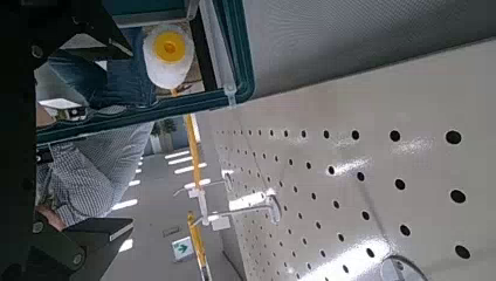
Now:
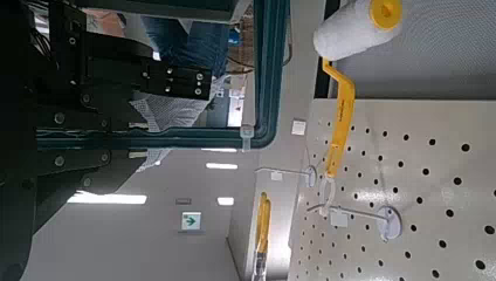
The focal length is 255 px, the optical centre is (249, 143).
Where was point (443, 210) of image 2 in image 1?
[292, 187]
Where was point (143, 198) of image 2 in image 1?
[130, 242]
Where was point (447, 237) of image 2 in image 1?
[300, 208]
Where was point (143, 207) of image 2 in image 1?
[131, 252]
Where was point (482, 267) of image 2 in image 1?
[319, 226]
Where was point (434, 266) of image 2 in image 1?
[302, 235]
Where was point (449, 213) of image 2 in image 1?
[295, 189]
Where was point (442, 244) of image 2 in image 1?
[300, 215]
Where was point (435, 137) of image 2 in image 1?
[272, 128]
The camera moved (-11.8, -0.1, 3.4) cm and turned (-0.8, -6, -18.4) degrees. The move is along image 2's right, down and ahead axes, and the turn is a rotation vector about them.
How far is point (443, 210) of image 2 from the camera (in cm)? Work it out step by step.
Same point in image 1: (292, 187)
Lens distortion: small
Corrected for the turn = (292, 187) rotated by (0.8, 6, 18.4) degrees = (303, 200)
Parallax in x = 303 - 443 = -140 px
Pixels from centre = 303 - 249 = 54 px
Depth = (focal length × move right - pixels from centre × move ahead) / parallax = (255 × (-11.8) - 54 × 3.4) / (-140) = (-3009 - 183.6) / (-140) = -3192.6 / (-140) = 22.8 cm
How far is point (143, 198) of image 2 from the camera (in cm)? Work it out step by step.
Same point in image 1: (130, 242)
Lens distortion: small
Corrected for the turn = (130, 242) rotated by (0.8, 6, 18.4) degrees = (138, 197)
Parallax in x = 138 - 143 = -5 px, too small to triangulate
Depth by eye ≈ 350.7 cm
